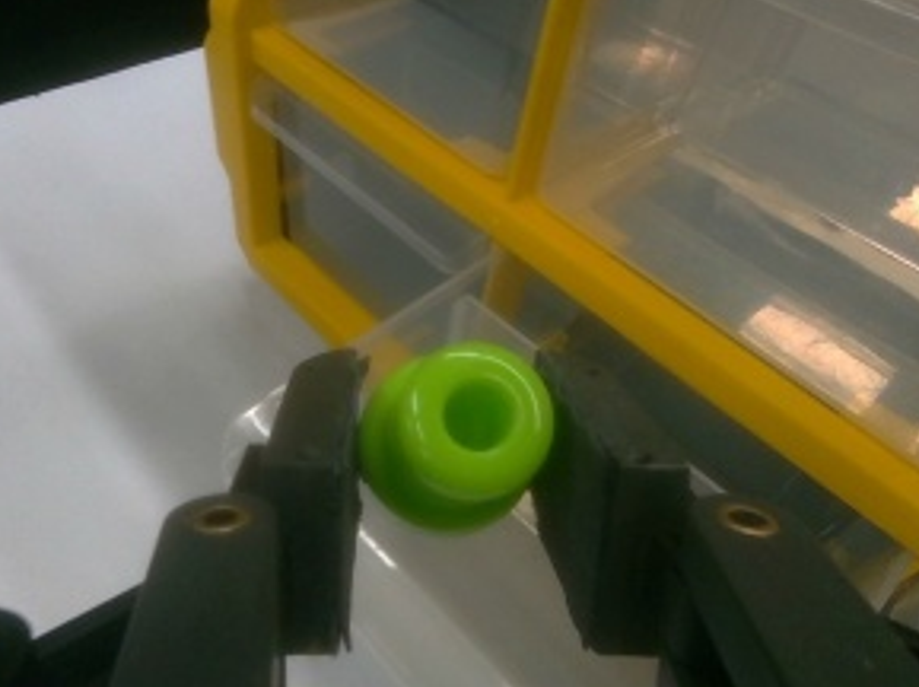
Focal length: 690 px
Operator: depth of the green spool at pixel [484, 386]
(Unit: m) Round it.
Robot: 0.09 m
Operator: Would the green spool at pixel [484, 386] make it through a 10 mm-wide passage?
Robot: no
